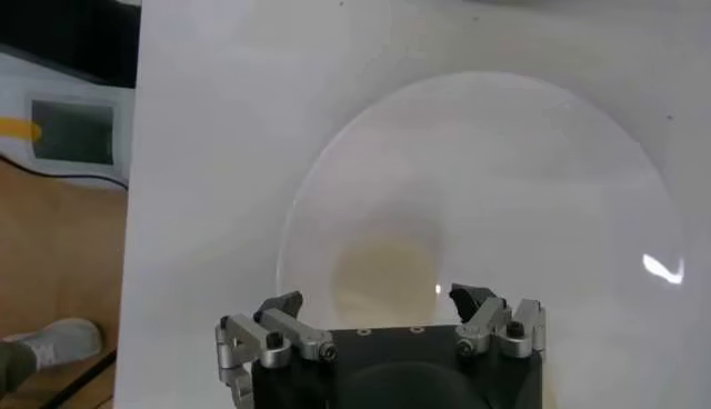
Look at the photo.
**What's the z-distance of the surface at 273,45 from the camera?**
11.3 inches

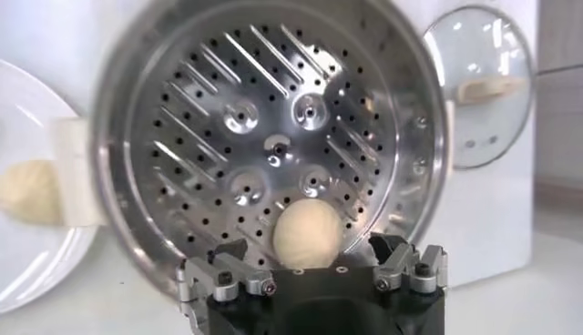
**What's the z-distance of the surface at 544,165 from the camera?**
33.3 inches

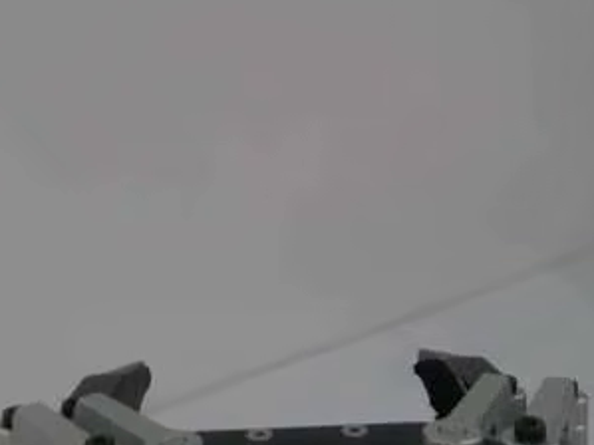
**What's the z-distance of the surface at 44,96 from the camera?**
19.7 inches

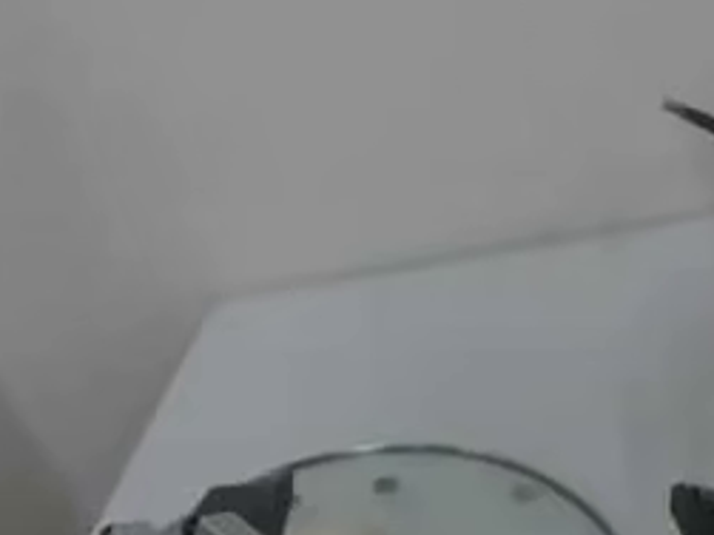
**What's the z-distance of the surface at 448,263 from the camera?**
28.8 inches

